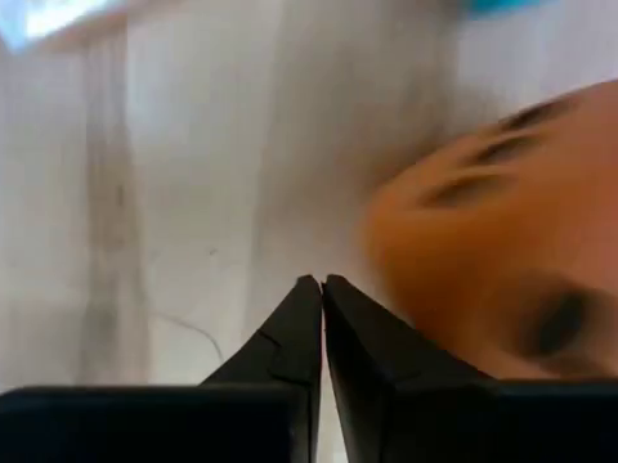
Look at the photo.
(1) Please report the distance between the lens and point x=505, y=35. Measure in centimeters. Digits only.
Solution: 14.6
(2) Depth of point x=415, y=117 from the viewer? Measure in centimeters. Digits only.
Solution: 14.9
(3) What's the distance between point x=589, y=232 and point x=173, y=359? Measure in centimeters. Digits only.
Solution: 14.1
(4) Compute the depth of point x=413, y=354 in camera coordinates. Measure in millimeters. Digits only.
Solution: 67
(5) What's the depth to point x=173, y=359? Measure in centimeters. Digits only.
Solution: 16.0
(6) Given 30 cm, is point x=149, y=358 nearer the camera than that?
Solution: Yes
